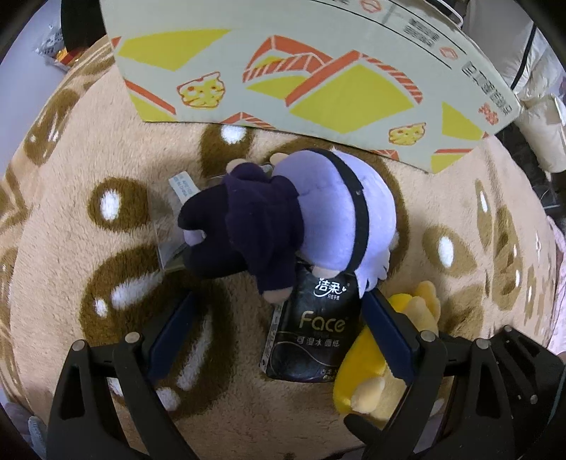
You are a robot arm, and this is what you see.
straight-line distance the blanket located at (106, 283) to the tissue pack located at (313, 336): 122 mm
estimated 3D distance, the spot at pixel (219, 197) to the spot at pixel (191, 103): 70 mm
depth at the tissue pack located at (313, 336): 99 mm
front-most of the spot at pixel (216, 347), the spot at pixel (219, 197): the spot at pixel (219, 197)
